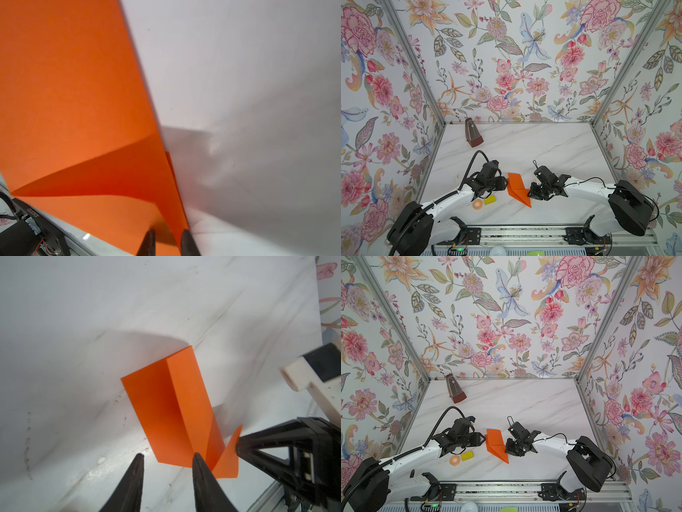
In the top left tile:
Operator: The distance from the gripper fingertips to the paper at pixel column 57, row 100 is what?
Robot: About 3.8 in.
